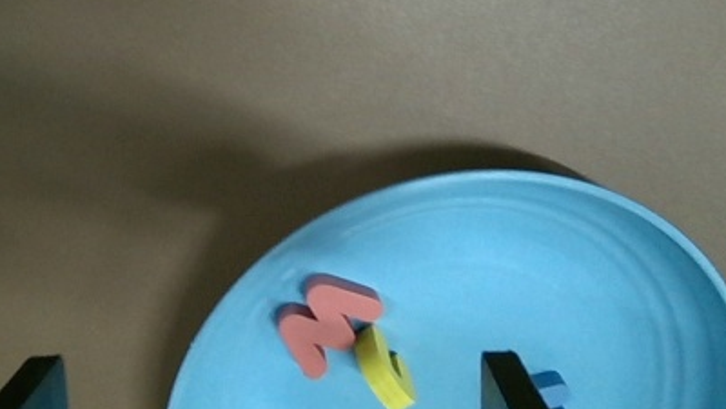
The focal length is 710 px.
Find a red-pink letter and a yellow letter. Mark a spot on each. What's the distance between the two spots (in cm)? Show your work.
Red-pink letter: at (327, 324), depth ≈ 22.5 cm
Yellow letter: at (382, 369), depth ≈ 21.7 cm
Offset in the image plane ≈ 2.1 cm
Depth offset = 22.5 - 21.7 = 0.8 cm
Straight-line distance = sqrt(offset in the image plane^2 + depth offset^2) = sqrt(2.1^2 + 0.8^2) = 2.2 cm
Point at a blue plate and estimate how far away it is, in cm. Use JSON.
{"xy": [608, 288], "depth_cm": 23.7}
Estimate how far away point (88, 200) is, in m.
0.22
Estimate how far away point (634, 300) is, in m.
0.24
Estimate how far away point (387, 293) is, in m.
0.23
